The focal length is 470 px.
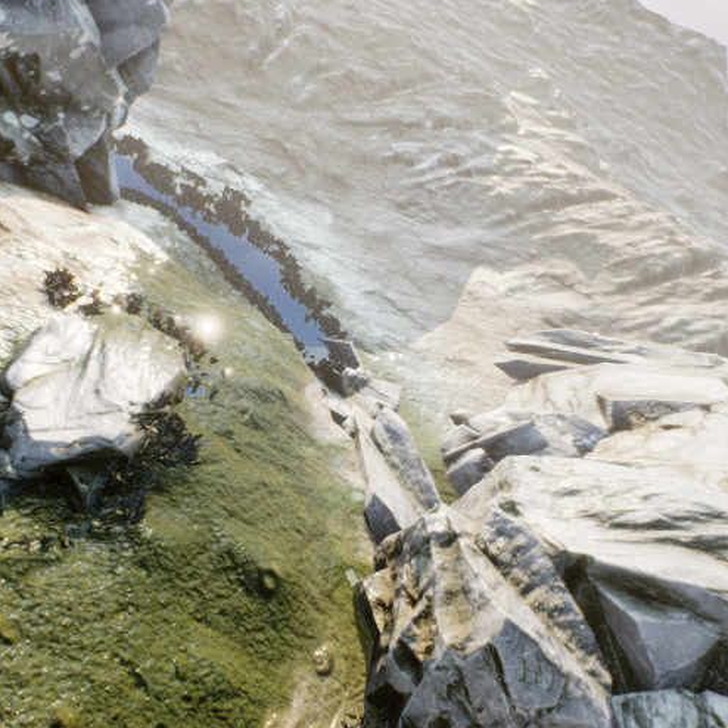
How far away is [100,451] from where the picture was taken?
5.80 metres

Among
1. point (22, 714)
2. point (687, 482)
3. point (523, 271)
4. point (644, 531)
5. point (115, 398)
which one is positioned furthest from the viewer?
point (523, 271)

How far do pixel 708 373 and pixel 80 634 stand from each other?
2103 centimetres

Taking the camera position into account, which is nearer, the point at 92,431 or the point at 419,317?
the point at 92,431

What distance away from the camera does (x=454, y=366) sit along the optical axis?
19.3 m

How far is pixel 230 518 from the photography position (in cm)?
685

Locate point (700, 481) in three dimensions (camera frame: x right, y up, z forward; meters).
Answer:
(8.50, -2.94, 12.23)

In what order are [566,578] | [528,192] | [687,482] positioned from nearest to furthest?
[566,578] < [687,482] < [528,192]

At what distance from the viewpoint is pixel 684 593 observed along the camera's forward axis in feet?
24.7

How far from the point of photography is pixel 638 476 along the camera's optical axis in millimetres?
10867

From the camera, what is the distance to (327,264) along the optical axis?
21502 mm

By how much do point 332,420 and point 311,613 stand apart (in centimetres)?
548

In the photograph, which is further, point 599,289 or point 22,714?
point 599,289

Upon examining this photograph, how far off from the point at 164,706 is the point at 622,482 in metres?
9.50

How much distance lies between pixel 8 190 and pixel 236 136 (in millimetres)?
18971

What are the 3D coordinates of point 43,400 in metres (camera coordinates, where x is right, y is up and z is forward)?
(-4.03, -0.44, 5.83)

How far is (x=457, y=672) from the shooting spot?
585 cm

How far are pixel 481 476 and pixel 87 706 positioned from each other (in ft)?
34.3

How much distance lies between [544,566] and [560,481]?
3.33m

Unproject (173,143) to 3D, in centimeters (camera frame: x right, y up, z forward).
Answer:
(-919, 1063, 2221)

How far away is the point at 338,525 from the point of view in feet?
28.5

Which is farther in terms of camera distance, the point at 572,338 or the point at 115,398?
the point at 572,338

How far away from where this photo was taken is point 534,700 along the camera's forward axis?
551 cm
